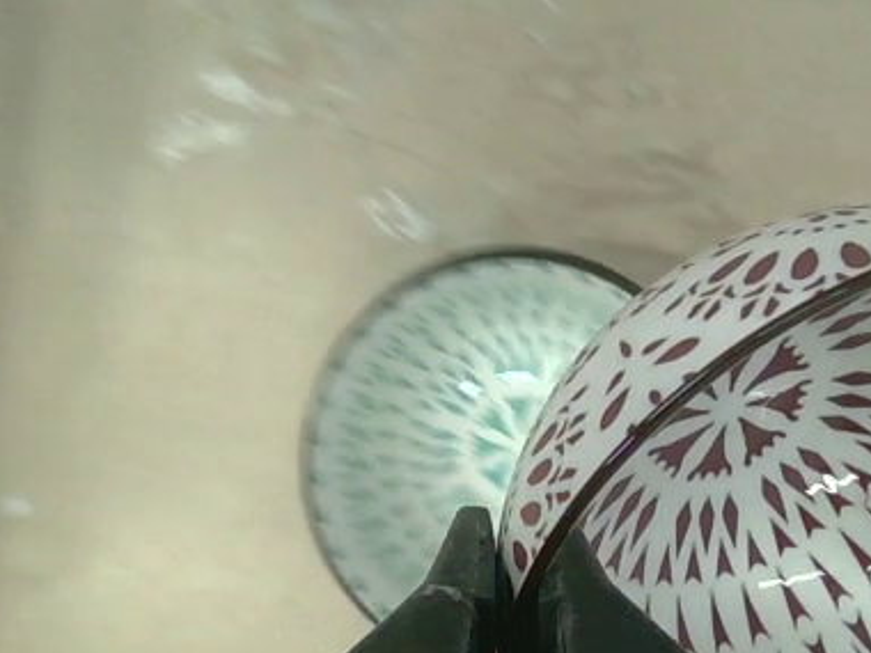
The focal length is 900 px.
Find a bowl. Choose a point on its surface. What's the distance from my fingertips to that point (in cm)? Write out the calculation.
Where the fingertips would meet: at (519, 527), depth ≈ 15.0 cm
Bowl: at (436, 383), depth ≈ 27.4 cm
Forward = object depth − fingertip depth = 27.4 − 15.0 = 12.4 cm
Right of the fingertips ≈ -2.6 cm
Down from the fingertips ≈ -3.0 cm
Straight-line distance = √(forward² + right² + down²) = √(12.4² + (-2.6)² + (-3.0)²) = 13.0 cm
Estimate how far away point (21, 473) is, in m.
0.33
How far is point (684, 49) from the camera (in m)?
0.29
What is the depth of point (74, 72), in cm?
30.1
